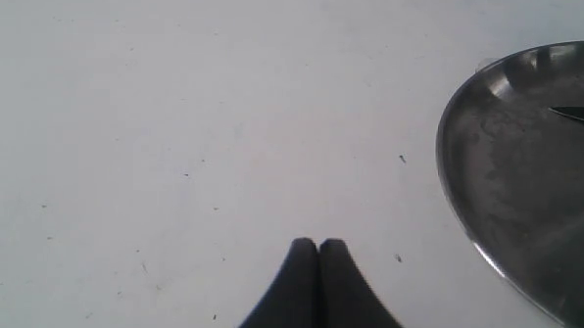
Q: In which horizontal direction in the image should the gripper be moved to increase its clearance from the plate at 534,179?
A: Left
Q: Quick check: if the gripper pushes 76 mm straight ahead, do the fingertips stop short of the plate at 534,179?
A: Yes
